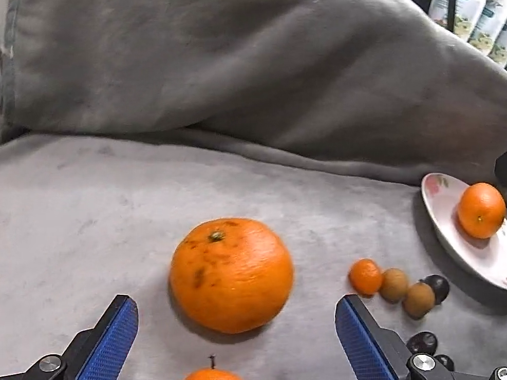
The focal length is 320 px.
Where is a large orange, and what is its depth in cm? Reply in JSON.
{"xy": [232, 271], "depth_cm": 16.0}
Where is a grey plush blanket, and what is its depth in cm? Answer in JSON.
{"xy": [56, 224], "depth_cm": 20.6}
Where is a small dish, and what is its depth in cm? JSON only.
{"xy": [498, 259], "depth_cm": 27.9}
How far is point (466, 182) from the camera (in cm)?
36.2
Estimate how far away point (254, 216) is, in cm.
25.7
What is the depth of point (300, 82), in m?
0.268
